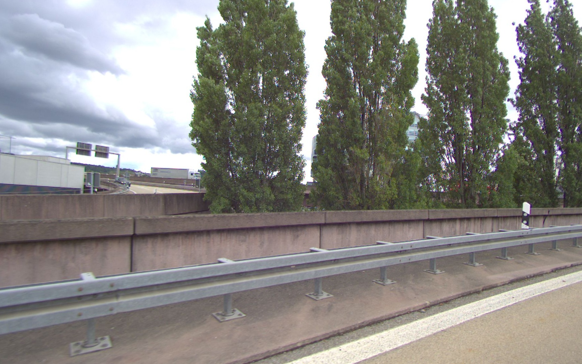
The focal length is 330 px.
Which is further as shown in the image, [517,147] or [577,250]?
[517,147]

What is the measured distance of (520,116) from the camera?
2750 centimetres

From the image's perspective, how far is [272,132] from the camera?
49.4 ft

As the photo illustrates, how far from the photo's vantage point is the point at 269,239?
508cm

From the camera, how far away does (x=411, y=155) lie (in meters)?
20.5

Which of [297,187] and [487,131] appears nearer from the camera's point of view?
[297,187]

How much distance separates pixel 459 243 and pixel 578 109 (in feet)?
89.5

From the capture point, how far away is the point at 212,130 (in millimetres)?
15500

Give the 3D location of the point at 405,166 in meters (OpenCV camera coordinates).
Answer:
(7.13, -0.90, 20.82)

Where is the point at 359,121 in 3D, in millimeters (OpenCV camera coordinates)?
(4352, -3742, 21534)

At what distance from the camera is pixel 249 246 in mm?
4899

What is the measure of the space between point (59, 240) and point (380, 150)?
59.4 feet

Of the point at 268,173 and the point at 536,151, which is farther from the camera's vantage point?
the point at 536,151

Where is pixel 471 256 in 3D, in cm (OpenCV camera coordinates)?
(375, 148, 692)

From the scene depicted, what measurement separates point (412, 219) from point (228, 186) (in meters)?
10.7

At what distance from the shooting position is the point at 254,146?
14.8 metres

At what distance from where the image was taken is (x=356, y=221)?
6202 millimetres

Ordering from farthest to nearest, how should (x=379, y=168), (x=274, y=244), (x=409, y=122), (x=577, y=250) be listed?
(x=409, y=122) > (x=379, y=168) > (x=577, y=250) > (x=274, y=244)

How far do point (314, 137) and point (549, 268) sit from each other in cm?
1759

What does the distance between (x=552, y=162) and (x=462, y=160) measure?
23.0ft

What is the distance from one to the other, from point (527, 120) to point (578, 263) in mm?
25070

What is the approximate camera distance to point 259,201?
14892mm

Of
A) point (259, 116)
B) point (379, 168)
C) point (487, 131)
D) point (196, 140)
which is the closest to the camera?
point (259, 116)
